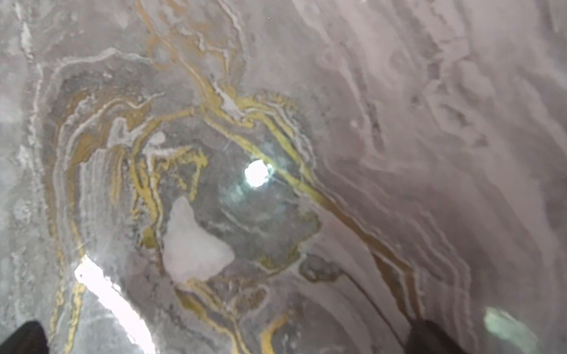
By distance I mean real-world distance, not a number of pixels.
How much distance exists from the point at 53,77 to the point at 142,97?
0.029 metres

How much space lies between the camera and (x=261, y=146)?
106mm

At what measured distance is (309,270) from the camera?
10.9 centimetres

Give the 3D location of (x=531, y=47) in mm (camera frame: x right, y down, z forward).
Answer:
(54, -28, 98)

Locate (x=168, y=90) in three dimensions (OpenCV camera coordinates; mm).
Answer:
(-31, -22, 106)

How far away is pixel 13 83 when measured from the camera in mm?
109

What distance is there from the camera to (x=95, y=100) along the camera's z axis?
108 millimetres

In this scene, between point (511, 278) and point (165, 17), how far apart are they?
0.101 meters

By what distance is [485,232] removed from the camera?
10.4 centimetres

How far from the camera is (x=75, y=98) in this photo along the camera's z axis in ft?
0.356

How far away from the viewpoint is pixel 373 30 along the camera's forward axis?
0.327 feet

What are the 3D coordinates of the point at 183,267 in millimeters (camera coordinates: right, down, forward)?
(-27, 22, 112)

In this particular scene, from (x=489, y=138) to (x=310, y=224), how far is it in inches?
1.75

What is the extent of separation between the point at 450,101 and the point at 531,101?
1.6 cm

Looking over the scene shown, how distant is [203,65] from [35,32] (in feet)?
0.172

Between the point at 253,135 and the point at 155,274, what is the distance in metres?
0.045

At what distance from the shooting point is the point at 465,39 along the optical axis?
0.323 ft

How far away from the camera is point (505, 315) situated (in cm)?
10.6
